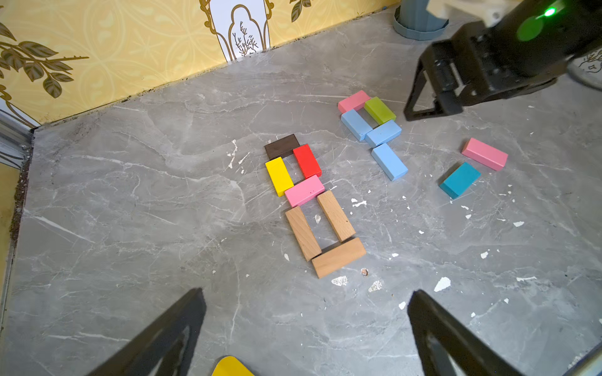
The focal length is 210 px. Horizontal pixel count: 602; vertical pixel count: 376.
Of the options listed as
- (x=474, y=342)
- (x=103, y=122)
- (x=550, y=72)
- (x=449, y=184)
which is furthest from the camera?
(x=103, y=122)

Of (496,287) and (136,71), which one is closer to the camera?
(496,287)

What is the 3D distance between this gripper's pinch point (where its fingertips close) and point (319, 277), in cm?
20.2

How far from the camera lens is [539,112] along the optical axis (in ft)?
1.313

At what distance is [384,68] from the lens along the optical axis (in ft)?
1.568

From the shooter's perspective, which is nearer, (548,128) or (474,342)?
(474,342)

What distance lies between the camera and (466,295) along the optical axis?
27.6 centimetres

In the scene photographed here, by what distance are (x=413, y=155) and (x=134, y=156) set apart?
0.518 meters

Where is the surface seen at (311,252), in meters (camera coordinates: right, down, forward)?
(0.013, 0.094, 0.297)

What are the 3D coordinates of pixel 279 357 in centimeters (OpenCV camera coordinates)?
(-2.9, 20.2, 25.7)

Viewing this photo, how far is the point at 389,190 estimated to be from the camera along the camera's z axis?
34.6 cm

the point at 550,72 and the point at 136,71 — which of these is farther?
the point at 136,71

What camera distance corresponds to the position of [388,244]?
308 millimetres

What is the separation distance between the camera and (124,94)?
0.488m

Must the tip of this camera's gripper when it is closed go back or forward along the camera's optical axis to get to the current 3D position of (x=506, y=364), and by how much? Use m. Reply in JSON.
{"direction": "back", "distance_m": 0.037}

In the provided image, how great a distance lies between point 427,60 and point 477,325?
300 mm

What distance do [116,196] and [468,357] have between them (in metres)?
0.481

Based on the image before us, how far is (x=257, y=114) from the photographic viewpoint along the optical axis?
43.4 cm

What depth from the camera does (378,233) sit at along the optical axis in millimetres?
316

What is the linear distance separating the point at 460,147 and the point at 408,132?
0.292ft

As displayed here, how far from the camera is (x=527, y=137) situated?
378 mm

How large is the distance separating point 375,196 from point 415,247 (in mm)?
89

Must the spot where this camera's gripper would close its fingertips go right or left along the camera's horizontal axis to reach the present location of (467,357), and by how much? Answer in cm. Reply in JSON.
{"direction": "right", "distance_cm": 5.0}

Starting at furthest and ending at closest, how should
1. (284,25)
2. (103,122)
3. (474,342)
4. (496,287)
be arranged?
(284,25) → (103,122) → (496,287) → (474,342)

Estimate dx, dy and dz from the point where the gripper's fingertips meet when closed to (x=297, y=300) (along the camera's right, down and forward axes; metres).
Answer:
(-0.007, 0.100, 0.187)

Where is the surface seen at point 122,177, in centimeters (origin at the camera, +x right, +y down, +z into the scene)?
(-32.7, -0.6, 38.1)

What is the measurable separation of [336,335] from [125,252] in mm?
329
